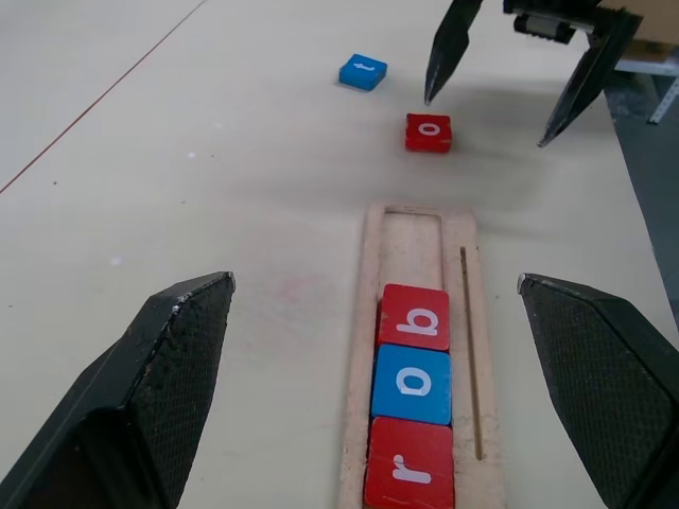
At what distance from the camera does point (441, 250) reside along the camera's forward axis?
219 mm

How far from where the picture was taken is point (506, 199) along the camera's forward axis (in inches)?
9.63

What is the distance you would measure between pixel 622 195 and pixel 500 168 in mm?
73

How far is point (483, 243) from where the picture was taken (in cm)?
22.4

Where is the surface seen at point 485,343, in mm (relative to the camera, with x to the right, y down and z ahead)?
(65, 39, 185)

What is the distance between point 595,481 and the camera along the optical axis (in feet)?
0.23

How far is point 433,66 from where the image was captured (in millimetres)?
260

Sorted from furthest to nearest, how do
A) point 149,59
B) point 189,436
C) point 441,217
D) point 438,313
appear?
point 149,59 → point 441,217 → point 438,313 → point 189,436

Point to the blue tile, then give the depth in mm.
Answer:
(364,71), 318 mm

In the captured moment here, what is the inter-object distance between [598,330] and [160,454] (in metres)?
0.08

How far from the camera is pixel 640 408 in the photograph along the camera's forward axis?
0.206 ft

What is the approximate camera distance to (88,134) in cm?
27.2

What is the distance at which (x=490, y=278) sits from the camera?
209 mm

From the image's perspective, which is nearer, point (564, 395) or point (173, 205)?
point (564, 395)

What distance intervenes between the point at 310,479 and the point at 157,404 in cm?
10.7

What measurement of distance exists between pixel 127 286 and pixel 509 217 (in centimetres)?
20.4

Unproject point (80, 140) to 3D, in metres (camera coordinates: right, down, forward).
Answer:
(-0.166, -0.075, 0.268)

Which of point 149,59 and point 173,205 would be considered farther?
point 149,59
